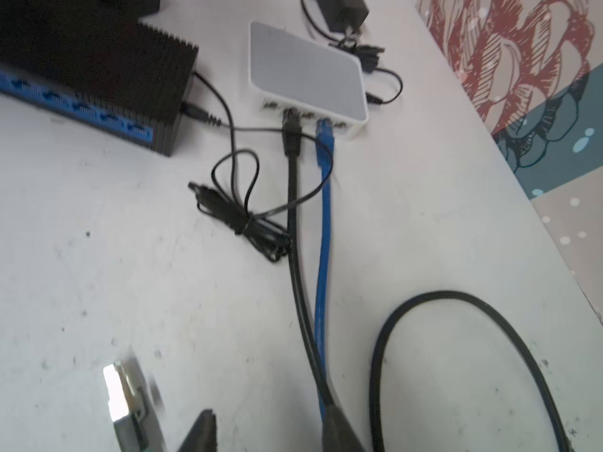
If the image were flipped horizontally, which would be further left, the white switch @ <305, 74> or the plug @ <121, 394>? the white switch
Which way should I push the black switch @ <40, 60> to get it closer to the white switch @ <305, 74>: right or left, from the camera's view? right
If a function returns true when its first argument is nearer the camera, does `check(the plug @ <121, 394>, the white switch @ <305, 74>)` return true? yes
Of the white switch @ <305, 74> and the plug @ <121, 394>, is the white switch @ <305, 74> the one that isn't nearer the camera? yes
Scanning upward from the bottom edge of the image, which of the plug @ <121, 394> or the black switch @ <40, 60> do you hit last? the black switch
